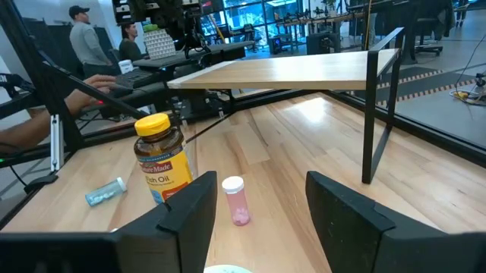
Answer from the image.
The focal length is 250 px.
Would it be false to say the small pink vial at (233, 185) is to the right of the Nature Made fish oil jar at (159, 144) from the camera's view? no
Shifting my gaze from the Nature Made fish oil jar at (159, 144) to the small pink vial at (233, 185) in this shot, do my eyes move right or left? right
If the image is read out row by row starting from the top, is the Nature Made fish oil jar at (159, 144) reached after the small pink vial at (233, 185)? no
